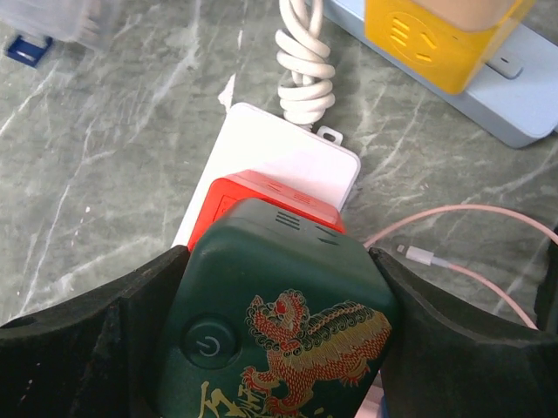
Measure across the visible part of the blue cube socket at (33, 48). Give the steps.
True size ≈ 2.6 cm
Edge pixels: (15, 40), (45, 54)
Size in pixels = √((45 - 15)² + (54 - 40)²) = 33 px
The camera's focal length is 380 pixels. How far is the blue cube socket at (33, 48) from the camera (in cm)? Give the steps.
Distance = focal length · true size / size in pixels = 380 · 2.6 / 33 = 29.9 cm
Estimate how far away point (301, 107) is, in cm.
21.8
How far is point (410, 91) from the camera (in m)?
0.23
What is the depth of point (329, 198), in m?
0.21
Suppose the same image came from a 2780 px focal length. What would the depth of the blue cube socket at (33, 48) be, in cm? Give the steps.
Distance = focal length · true size / size in pixels = 2780 · 2.6 / 33 = 219.0 cm
